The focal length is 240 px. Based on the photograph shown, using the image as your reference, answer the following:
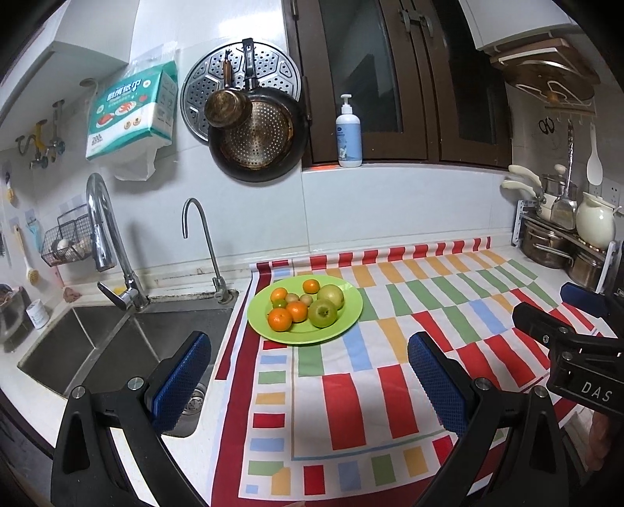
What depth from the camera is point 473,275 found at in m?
0.502

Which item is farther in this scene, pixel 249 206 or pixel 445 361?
pixel 249 206

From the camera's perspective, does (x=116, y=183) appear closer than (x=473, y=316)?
No

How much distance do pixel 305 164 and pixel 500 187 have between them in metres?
0.632

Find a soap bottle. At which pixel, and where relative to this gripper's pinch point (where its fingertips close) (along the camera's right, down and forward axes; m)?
(348, 135), offset (0.094, -0.345, 0.377)

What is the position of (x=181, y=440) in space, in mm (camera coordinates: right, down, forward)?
(-166, 229, 217)

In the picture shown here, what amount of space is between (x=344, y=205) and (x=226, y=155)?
1.005 feet

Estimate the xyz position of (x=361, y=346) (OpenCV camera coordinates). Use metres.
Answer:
(0.084, 0.131, 0.363)

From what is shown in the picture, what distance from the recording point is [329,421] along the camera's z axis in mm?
250

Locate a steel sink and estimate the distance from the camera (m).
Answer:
(117, 343), 0.423 m

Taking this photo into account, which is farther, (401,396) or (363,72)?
(363,72)

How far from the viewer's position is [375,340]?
37.1 cm

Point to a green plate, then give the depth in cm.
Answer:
(335, 332), 37.6 cm

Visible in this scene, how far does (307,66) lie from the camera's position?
0.472 metres

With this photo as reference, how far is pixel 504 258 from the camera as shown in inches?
20.94

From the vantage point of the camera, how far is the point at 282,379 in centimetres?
31.7

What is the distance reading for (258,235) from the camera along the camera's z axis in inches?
23.62

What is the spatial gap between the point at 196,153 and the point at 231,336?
0.433 m

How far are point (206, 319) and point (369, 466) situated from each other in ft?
1.455

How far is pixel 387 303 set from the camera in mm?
458
